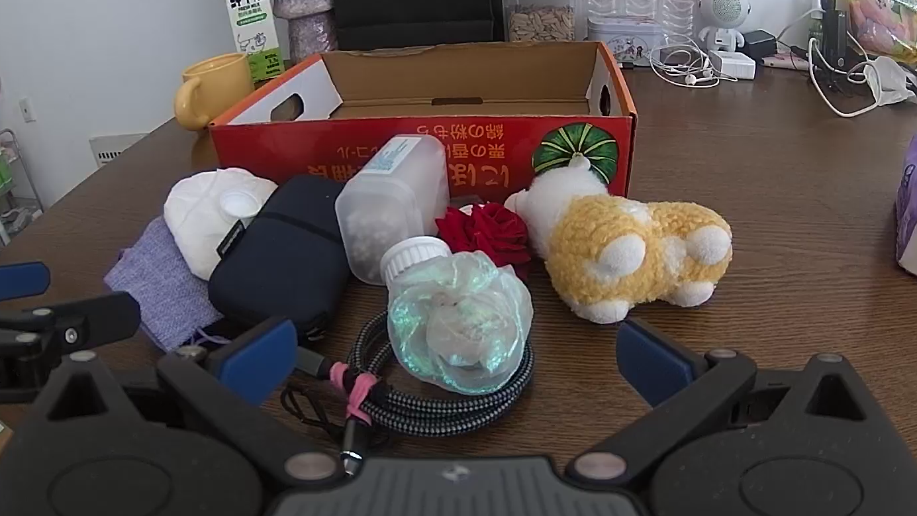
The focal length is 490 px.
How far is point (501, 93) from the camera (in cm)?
54.2
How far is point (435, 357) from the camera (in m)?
0.194
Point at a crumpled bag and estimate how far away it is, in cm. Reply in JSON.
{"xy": [463, 323], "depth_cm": 19.1}
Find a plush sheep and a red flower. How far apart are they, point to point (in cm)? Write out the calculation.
Plush sheep: pixel (628, 244), depth ~ 21.8 cm
Red flower: pixel (490, 230), depth ~ 27.3 cm
Offset in the image plane ~ 6.1 cm
Depth offset = 27.3 - 21.8 = 5.5 cm
Straight-line distance = sqrt(offset in the image plane**2 + depth offset**2) = sqrt(6.1**2 + 5.5**2) = 8.2 cm
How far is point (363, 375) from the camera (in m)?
0.205
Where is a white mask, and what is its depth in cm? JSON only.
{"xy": [205, 217], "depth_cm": 28.8}
